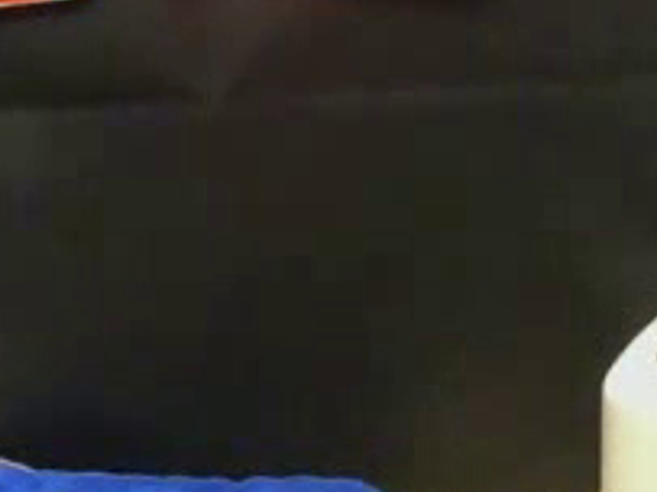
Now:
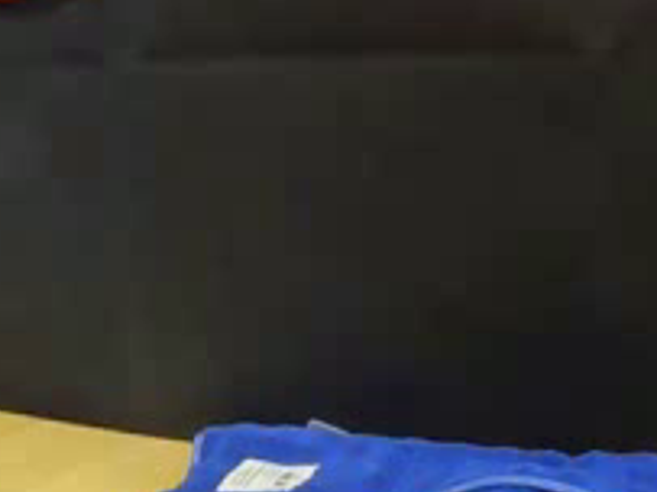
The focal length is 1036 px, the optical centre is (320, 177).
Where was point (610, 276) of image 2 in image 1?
[244, 309]
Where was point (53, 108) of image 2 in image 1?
out of view
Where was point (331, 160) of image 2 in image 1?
out of view
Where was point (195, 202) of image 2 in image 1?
out of view
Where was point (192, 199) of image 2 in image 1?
out of view
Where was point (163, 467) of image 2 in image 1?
out of view
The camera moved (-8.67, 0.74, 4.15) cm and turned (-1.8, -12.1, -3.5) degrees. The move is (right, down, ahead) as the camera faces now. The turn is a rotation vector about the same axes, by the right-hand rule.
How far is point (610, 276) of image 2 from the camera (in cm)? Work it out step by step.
Match in image 1: (244, 309)
Lens distortion: too large to triangulate
Estimated depth ≈ 58.5 cm
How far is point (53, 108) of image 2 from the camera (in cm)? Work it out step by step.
Match in image 1: out of view, so can't triangulate
Estimated depth ≈ 74.5 cm
